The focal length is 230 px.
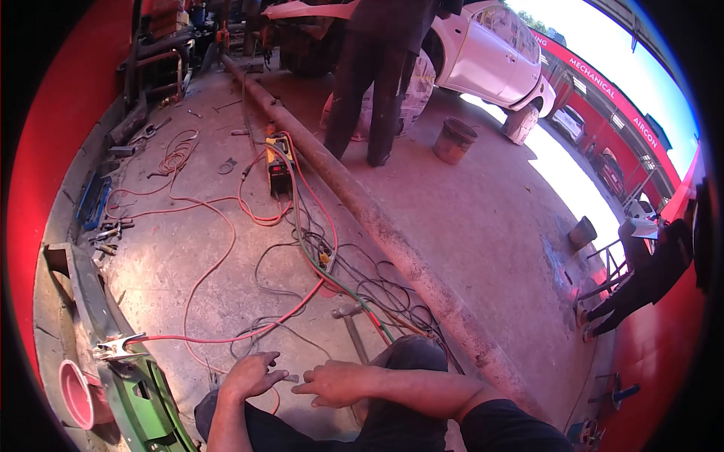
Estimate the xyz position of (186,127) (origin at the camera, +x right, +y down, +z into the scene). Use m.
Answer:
(-1.331, -0.836, 1.259)

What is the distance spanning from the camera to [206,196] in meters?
1.000

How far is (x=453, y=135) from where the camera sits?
1.554 meters

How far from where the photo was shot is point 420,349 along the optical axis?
40.0cm

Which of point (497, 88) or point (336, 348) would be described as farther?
point (497, 88)

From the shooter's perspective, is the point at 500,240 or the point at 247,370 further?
the point at 500,240

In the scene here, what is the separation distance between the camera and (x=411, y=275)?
0.788 metres

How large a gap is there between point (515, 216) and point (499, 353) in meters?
1.395

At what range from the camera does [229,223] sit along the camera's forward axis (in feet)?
3.113

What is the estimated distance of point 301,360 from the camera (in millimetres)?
715

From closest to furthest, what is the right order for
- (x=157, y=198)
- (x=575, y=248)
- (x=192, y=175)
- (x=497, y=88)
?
(x=157, y=198)
(x=192, y=175)
(x=575, y=248)
(x=497, y=88)

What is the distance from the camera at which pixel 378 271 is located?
101.7 centimetres

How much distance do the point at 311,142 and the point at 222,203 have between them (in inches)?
21.16

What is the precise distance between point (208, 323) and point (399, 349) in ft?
2.308

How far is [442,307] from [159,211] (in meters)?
1.363

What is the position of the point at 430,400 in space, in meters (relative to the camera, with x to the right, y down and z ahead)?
(0.119, 0.276, 0.300)

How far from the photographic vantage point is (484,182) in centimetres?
176.2

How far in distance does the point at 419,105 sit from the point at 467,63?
668 millimetres

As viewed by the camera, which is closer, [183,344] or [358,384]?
[358,384]

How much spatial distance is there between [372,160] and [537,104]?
10.457 ft

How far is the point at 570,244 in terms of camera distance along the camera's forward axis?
5.513ft

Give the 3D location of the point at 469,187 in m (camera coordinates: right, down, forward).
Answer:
(0.861, -0.375, 1.634)

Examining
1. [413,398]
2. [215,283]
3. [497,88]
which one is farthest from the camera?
[497,88]
